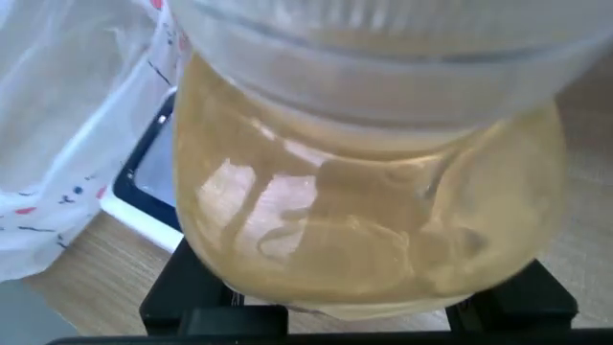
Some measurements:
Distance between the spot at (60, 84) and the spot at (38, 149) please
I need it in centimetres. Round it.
As the crow flies, the spot at (60, 84) to the spot at (38, 149) is 9 centimeters.
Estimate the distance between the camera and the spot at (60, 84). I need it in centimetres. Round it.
In camera coordinates, the spot at (60, 84) has a depth of 36 centimeters.
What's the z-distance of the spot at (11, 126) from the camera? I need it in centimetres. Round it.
Seen from the camera, the spot at (11, 126) lies at a depth of 33 centimeters.
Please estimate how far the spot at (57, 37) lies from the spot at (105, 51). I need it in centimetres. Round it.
The spot at (57, 37) and the spot at (105, 51) are 5 centimeters apart.
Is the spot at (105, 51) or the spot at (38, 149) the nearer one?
Of the two, the spot at (105, 51) and the spot at (38, 149), the one nearest the camera is the spot at (38, 149).
